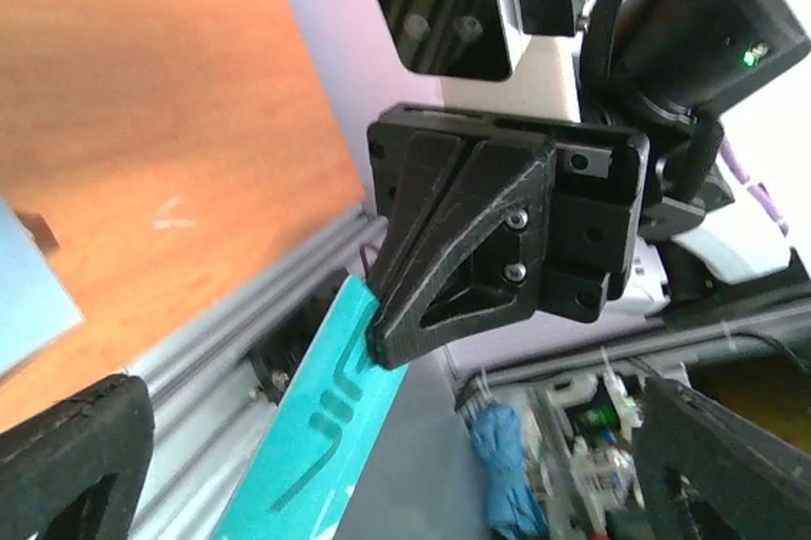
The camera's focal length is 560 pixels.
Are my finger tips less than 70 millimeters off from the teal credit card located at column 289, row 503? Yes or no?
Yes.
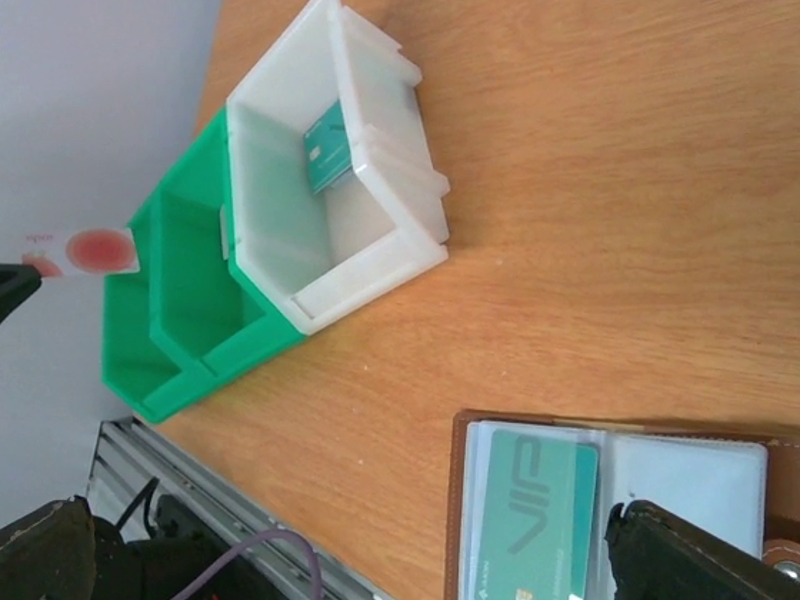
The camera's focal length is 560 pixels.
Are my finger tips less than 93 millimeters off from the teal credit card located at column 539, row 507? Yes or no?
No.
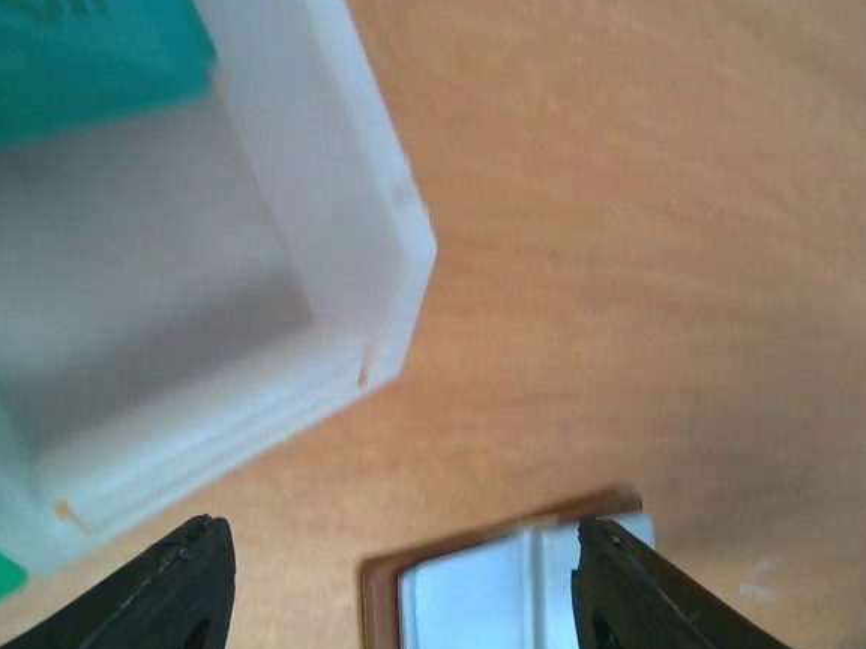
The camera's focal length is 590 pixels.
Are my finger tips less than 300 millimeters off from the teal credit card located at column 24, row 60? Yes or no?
Yes.
